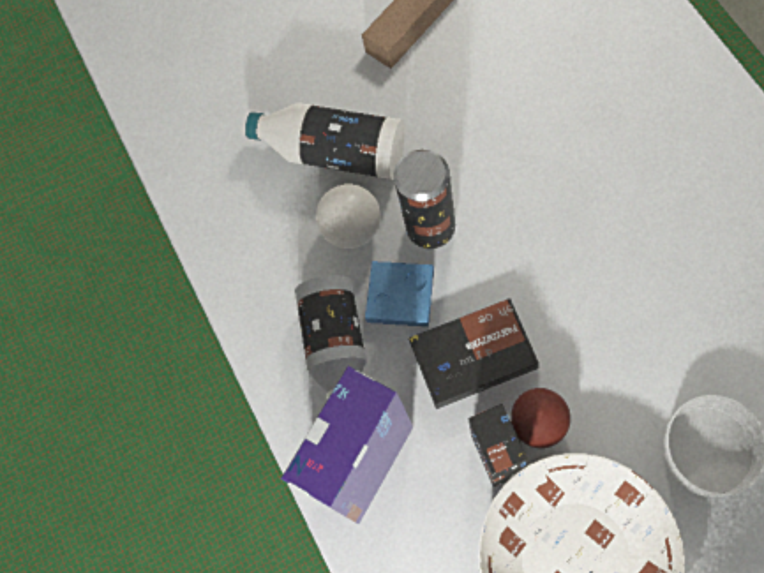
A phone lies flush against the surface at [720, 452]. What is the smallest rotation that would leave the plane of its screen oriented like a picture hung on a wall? 90 degrees
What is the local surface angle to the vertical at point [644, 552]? 49 degrees
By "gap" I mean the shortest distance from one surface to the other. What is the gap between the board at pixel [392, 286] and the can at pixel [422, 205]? 0.8 inches
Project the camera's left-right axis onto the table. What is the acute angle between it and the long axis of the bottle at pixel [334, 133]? 13 degrees
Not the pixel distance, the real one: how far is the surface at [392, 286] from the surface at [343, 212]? 3.6 inches
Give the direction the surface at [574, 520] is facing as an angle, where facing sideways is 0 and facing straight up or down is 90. 90 degrees
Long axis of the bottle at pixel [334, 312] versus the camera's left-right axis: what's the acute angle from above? 79 degrees
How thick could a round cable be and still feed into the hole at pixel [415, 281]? 0.9 inches
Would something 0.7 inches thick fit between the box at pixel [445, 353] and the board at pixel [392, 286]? nope
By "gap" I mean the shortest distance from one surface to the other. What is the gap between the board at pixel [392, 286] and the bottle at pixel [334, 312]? 0.3 inches
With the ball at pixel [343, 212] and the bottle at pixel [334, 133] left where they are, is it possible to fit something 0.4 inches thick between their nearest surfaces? yep
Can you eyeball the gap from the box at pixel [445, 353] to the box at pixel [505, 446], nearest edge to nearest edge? 1.4 inches
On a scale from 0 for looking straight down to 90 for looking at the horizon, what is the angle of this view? 20 degrees
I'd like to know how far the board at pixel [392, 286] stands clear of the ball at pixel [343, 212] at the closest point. 0.7 inches
